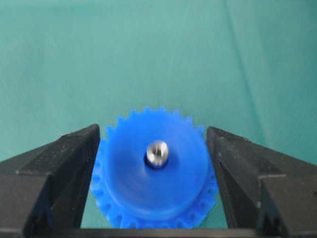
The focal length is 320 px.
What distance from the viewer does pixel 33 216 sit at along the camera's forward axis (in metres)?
0.08

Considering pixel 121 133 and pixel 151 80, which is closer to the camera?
pixel 121 133

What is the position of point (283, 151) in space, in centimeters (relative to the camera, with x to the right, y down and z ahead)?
(9.0, 2.0, 22.8)

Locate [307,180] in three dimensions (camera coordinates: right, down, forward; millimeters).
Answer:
(42, 16, 90)

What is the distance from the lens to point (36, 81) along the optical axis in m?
0.25

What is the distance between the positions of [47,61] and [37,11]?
0.05m

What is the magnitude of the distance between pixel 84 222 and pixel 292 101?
0.572 ft

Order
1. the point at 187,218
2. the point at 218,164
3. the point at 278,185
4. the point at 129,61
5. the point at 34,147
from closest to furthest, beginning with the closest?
the point at 278,185 → the point at 218,164 → the point at 187,218 → the point at 34,147 → the point at 129,61

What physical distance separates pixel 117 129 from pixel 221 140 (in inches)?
2.84

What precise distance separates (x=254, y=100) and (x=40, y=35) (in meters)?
0.18

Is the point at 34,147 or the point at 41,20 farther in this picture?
the point at 41,20

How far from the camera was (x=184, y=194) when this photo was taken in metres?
0.17

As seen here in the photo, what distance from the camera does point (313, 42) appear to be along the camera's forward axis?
0.883 ft

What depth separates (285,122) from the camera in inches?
9.34

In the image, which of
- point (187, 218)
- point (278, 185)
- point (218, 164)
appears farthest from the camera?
point (187, 218)

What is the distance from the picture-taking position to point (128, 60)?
0.26 metres

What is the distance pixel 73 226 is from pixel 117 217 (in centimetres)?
6.3

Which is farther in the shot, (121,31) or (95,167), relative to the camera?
(121,31)

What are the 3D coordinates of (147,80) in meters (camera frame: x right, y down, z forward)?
(-0.007, -0.034, 0.251)

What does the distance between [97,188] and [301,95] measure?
169 mm

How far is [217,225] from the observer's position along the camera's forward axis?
0.676 ft

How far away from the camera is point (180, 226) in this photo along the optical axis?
18.0 centimetres

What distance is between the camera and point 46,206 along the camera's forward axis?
0.301ft
